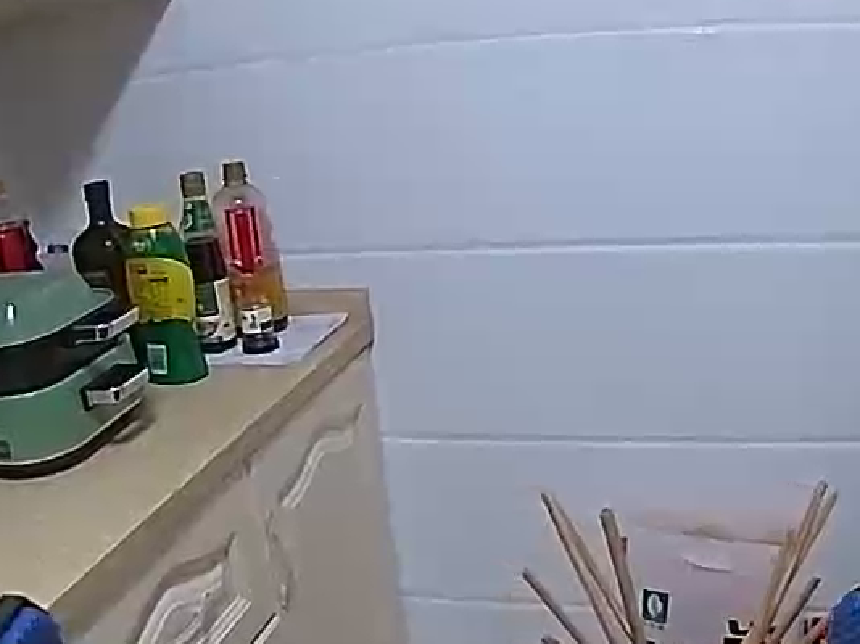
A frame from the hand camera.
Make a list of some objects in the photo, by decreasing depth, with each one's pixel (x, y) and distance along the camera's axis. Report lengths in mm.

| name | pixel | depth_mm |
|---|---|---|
| dark glass bottle | [200, 234] | 1354 |
| dark glass bottle | [99, 255] | 1243 |
| green bottle | [160, 282] | 1226 |

